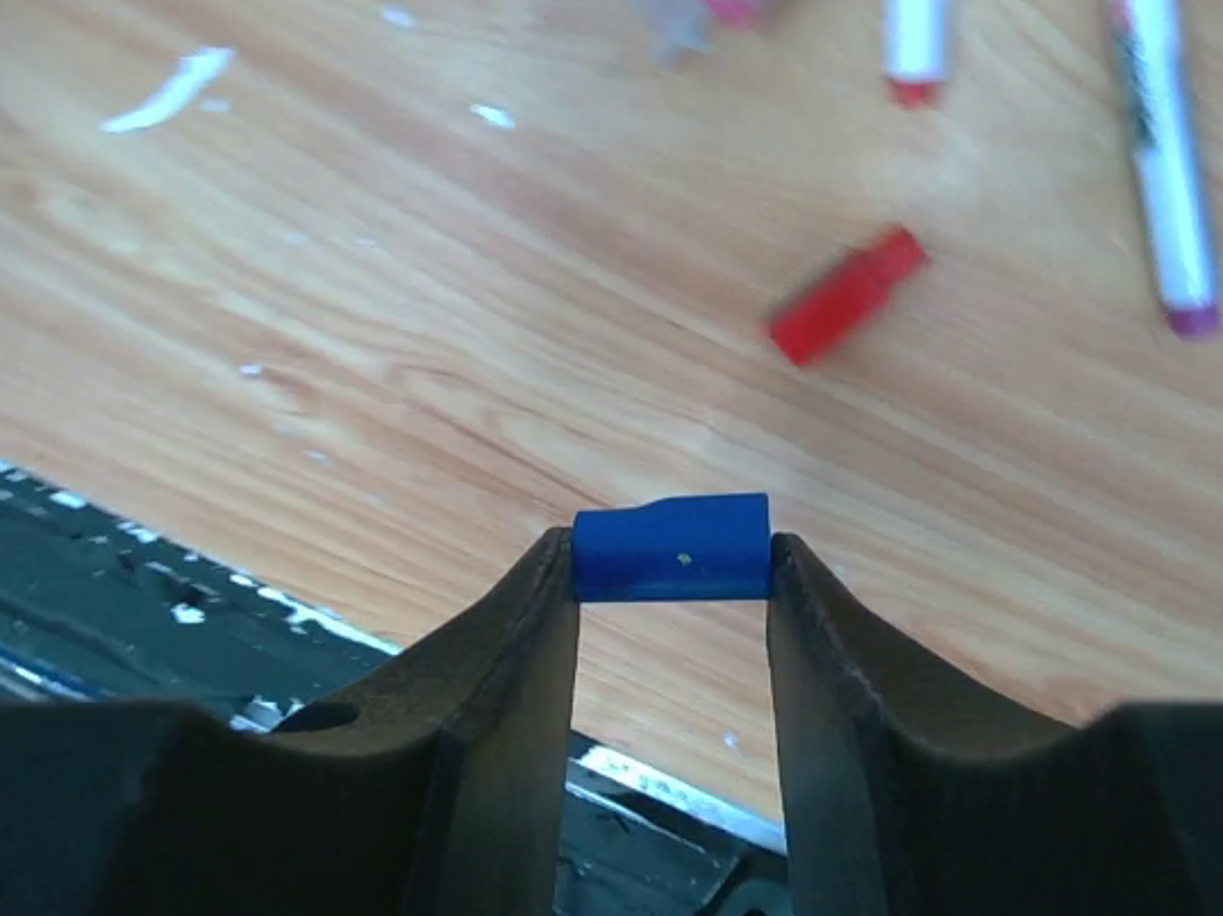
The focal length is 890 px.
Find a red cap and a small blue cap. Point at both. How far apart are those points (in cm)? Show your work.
Red cap: at (849, 296), depth ≈ 17.4 cm
Small blue cap: at (692, 546), depth ≈ 13.6 cm
Difference across the image ≈ 5.4 cm
Depth difference = 17.4 − 13.6 = 3.8 cm
Distance = √(difference across the image² + depth difference²) = √(5.4² + 3.8²) = 6.6 cm
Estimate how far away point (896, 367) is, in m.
0.192
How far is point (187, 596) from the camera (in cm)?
23.9
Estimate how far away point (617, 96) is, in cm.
17.7
